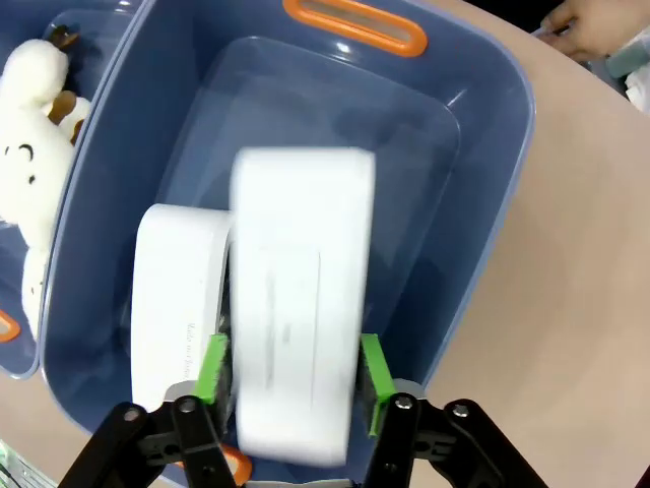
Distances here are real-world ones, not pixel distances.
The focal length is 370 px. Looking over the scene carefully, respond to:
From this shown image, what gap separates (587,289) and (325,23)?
0.258m

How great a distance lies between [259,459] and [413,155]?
0.211 meters

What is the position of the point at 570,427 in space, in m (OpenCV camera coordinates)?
(0.212, 0.153, 0.242)

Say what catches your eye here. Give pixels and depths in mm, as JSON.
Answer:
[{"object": "white rounded plastic digital clock", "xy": [300, 337], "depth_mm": 156}, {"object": "blue rectangular plastic basket", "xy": [488, 194], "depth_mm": 155}]

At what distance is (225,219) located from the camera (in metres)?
0.168

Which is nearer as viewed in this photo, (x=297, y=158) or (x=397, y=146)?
(x=297, y=158)

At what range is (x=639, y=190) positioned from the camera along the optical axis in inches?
8.60

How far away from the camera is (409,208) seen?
22.8cm

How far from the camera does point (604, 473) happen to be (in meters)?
0.246

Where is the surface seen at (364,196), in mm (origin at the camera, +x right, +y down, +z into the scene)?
(16, -22, 150)

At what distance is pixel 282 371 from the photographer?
156mm

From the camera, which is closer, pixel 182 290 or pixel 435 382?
pixel 182 290

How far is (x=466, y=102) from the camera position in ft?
0.651

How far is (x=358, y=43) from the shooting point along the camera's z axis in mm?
195

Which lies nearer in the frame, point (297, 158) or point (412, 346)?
point (297, 158)

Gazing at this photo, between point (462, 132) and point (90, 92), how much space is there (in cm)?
28.4

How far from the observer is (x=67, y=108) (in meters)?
0.188

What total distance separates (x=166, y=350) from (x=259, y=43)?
202 mm
